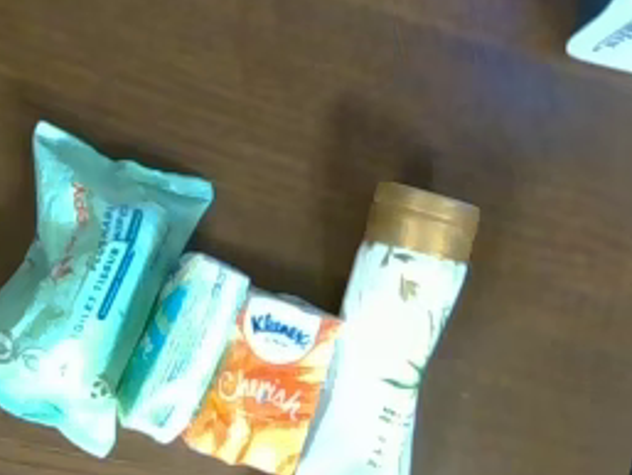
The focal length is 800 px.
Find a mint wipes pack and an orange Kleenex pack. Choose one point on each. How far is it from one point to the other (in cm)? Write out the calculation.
Mint wipes pack: at (43, 355), depth: about 31.9 cm
Orange Kleenex pack: at (249, 427), depth: about 34.6 cm
Difference in the image plane: about 9.0 cm
Depth difference = 34.6 - 31.9 = 2.7 cm
Straight-line distance = sqrt(difference in the image plane^2 + depth difference^2) = sqrt(9.0^2 + 2.7^2) = 9.4 cm
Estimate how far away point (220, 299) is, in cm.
33.5
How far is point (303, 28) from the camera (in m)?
0.39
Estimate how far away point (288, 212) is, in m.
0.38
